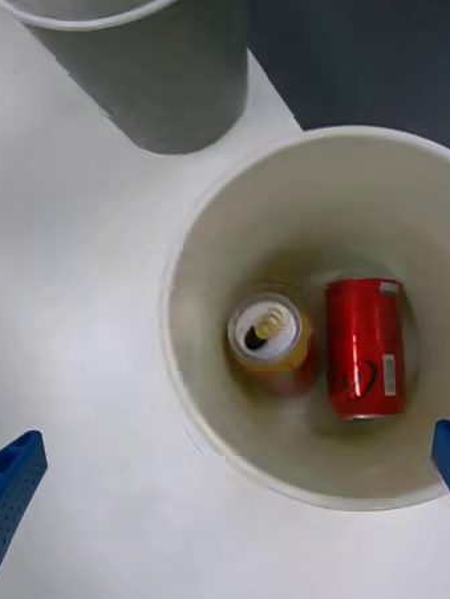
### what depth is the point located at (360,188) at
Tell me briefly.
The camera is 34.7 cm from the point located at (360,188).

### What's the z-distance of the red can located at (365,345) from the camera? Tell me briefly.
The red can located at (365,345) sits about 42.2 cm away.

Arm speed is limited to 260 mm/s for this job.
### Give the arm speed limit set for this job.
260 mm/s

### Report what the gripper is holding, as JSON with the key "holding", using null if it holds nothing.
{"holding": null}

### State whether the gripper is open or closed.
Open

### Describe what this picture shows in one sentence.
Seen from above, a round whitish bin on a white surface contains two drink cans, with a gray bin nearby and blue gripper fingers at the edges.

